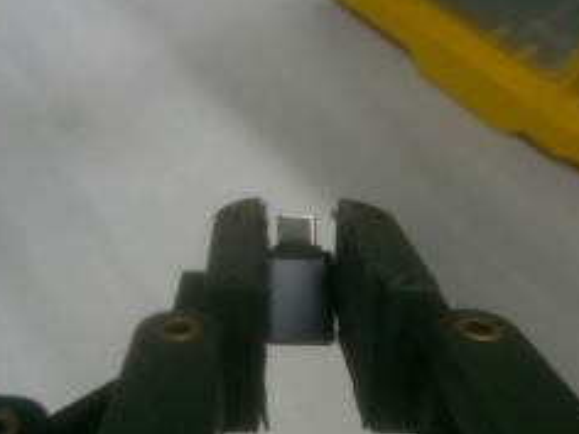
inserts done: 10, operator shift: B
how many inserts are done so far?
10 inserts are done so far.
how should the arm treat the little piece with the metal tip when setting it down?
Lower it gently and keep the metal tip from knocking against anything.
Depth check: which is nearer the camera, point column 25, row 381 or point column 47, row 50?
Point column 25, row 381 sits closer.
Camera-to-point column 491, row 111 range?
Close to 233 mm.
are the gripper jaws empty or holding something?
holding something
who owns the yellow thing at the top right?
Can't tell who owns it from the photo.
Taking 70 mm as the threshold, is the small grey adapter near column 298, row 290 beyond it from the camera?
yep
Relative to the camera, is point column 253, row 47 farther off than point column 386, row 295?
yep
